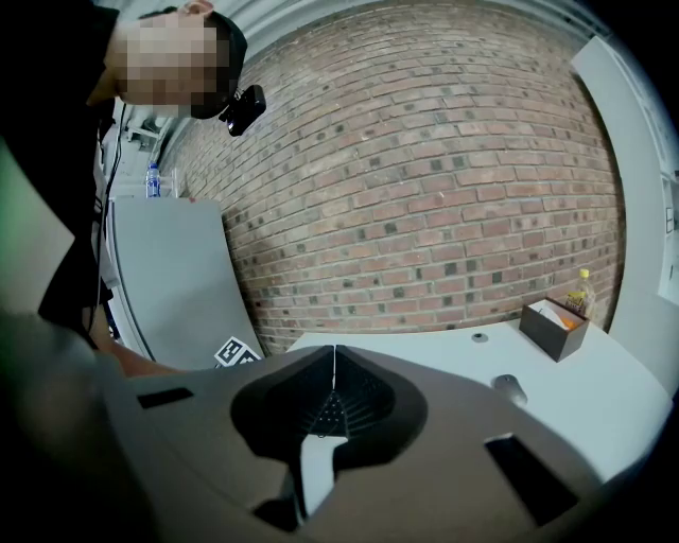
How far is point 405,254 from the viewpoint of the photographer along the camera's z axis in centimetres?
52.9

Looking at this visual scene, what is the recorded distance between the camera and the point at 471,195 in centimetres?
41.0

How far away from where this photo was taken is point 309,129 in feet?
1.73

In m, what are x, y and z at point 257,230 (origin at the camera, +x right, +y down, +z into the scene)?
(-0.393, -0.179, 0.718)

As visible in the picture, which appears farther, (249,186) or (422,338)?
(249,186)

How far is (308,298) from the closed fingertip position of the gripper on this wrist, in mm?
617

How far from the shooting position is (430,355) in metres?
0.42

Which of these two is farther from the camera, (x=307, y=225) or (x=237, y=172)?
(x=237, y=172)

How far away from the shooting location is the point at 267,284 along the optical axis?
2.517ft

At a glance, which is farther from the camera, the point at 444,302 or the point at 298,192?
the point at 298,192

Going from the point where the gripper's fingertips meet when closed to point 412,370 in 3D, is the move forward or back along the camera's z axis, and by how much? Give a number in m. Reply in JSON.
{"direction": "back", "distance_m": 0.039}

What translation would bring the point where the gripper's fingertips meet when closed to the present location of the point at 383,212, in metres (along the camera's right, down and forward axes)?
(0.162, -0.242, 0.416)

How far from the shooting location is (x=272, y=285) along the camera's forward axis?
75.9 centimetres

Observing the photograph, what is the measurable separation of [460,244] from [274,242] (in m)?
0.75

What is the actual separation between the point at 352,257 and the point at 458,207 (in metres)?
0.41

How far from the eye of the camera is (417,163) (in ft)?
1.46

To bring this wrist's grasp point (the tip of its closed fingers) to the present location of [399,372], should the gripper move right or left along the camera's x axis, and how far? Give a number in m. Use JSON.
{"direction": "right", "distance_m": 0.036}

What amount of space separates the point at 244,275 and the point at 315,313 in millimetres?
463

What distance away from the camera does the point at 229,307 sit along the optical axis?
688 mm

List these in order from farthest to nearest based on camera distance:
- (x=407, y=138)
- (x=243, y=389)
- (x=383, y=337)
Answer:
(x=383, y=337) → (x=407, y=138) → (x=243, y=389)

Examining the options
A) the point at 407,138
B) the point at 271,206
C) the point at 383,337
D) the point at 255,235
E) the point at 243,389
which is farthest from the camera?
the point at 255,235

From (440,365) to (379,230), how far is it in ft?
1.54

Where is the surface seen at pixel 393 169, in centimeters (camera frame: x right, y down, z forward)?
(18.5, -33.3, 47.6)

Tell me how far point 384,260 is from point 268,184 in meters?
0.60

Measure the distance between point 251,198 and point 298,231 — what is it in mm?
320

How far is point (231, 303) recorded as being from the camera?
2.300 feet

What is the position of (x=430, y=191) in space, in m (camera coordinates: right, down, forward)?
(0.302, -0.251, 0.455)
